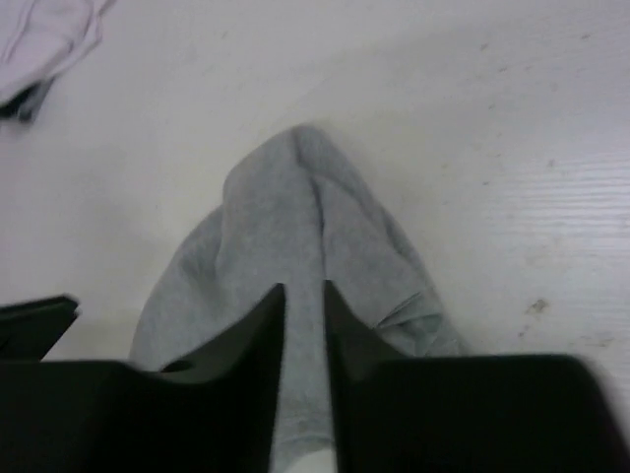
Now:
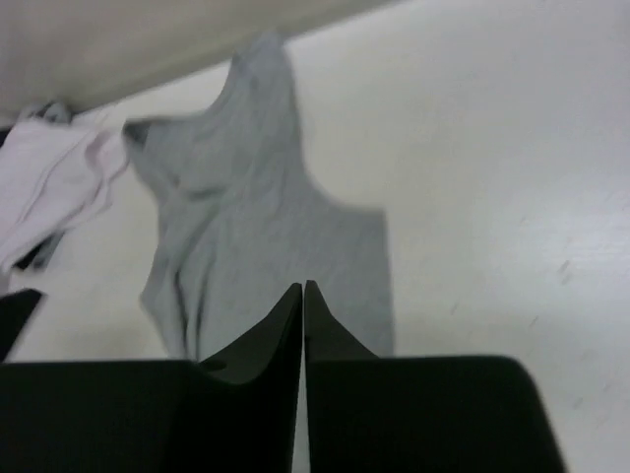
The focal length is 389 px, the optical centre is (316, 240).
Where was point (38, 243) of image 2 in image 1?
[24, 89]
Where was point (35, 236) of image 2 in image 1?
[20, 80]
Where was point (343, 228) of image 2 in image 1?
out of view
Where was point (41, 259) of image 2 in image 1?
[28, 111]
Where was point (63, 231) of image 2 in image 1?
[51, 77]
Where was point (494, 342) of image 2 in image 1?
[533, 74]
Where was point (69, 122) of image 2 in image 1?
out of view
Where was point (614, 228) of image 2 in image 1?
out of view
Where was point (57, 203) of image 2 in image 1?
[43, 41]
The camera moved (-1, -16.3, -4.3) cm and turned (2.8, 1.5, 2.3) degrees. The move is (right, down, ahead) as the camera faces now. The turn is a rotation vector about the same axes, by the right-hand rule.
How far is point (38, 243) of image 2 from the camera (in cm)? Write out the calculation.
Match in image 1: (24, 89)
Lens distortion: small
Without the rotation = (24, 89) rotated by (-2.8, -1.5, -2.3) degrees = (7, 120)
Shift in y = 120 − 243 = -123 px
Pixels from centre = 120 − 240 = -120 px
Depth = (focal length × move down − pixels from centre × move ahead) / shift = (389 × (-16.3) − (-120) × (-4.3)) / (-123) = (-6340.7 − 516) / (-123) = -6856.7 / (-123) = 55.7 cm
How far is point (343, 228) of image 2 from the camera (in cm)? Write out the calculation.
Match in image 1: out of view, so can't triangulate
Depth ≈ 34.4 cm
